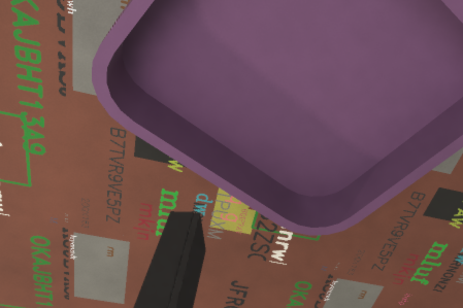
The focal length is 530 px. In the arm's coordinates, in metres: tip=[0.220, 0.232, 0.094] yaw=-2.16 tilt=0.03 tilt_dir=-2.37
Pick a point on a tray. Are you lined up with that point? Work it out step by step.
Tray: at (303, 58)
Where the gripper would land: (328, 23)
Offset right in the image ≈ -0.011 m
Offset up in the image ≈ -0.017 m
Image right, in the arm's axes = (cos(yaw), sin(yaw)) = (cos(-2.16), sin(-2.16)) = (-0.556, -0.831)
Image up, in the arm's axes = (-sin(yaw), cos(yaw)) = (0.831, -0.556)
Move = offset right × image right + offset up × image up = -0.011 × (-0.556, -0.831) + (-0.017) × (0.831, -0.556) = (-0.008, 0.019) m
New position = tip + move = (0.220, 0.232) + (-0.008, 0.019) = (0.212, 0.251) m
Length of the move = √((-0.008)² + 0.019²) = 0.021 m
Lined up (within 0.02 m)? 0.021 ≥ 0.02, so no
